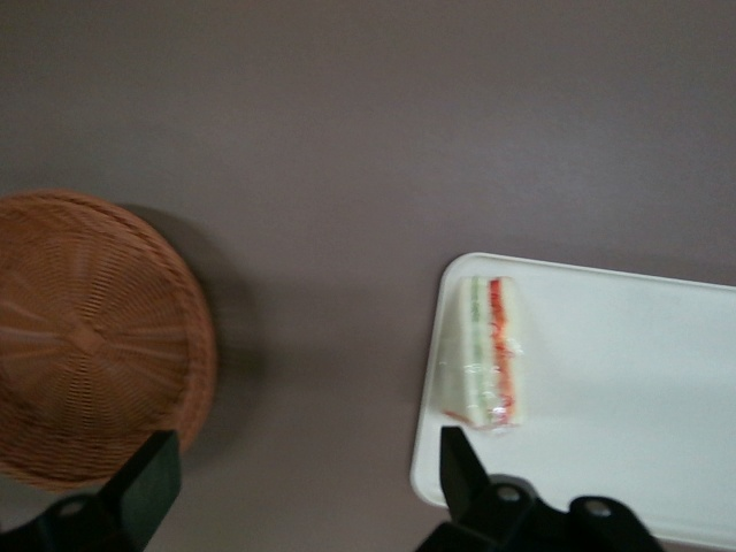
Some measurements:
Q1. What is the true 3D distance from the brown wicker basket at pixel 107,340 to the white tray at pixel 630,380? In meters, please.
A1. 0.528 meters.

